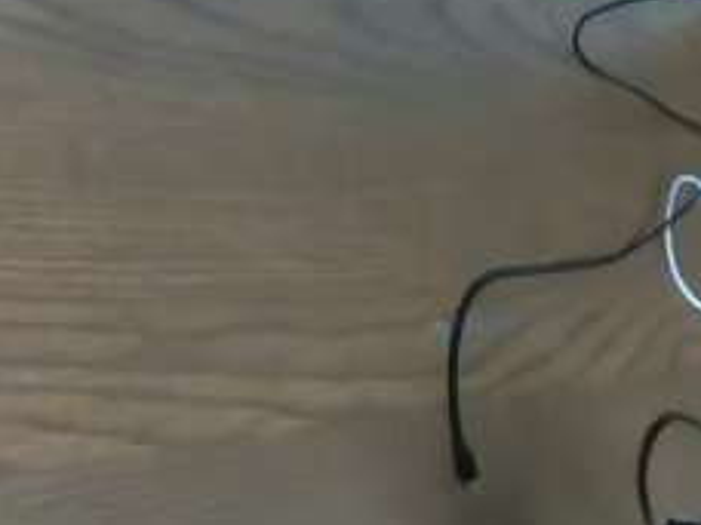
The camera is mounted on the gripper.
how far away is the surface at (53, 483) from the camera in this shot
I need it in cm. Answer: About 42.4 centimeters
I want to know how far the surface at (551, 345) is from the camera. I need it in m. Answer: About 0.690 meters
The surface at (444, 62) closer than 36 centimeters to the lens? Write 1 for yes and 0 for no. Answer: 0
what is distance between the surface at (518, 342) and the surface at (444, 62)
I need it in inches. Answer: About 7.8 inches
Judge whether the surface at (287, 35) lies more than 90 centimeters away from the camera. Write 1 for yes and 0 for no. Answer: 0
